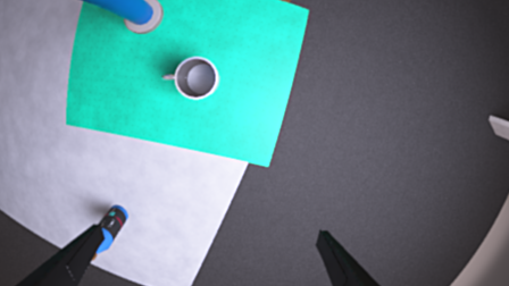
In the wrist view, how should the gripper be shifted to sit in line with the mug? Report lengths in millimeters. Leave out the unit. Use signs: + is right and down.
(-60, -93)
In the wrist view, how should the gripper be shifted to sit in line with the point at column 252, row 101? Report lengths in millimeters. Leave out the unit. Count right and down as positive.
(63, -40)
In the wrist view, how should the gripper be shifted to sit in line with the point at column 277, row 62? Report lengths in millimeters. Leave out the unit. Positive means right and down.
(117, -130)
